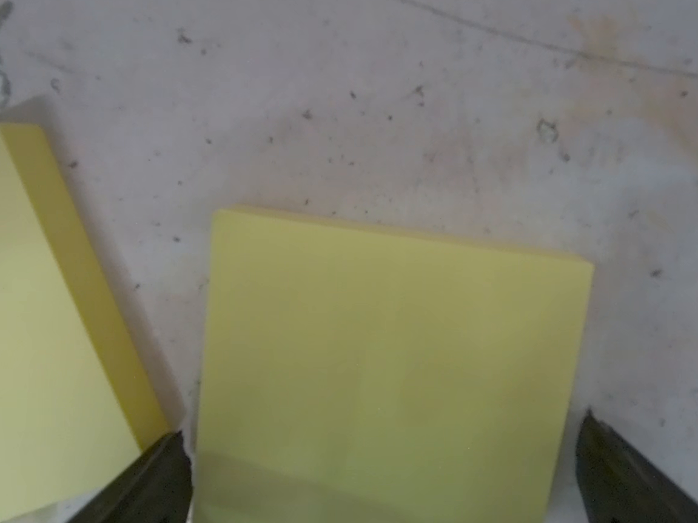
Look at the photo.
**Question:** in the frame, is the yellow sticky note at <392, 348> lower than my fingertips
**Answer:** No

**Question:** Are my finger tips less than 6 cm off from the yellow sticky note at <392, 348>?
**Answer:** Yes

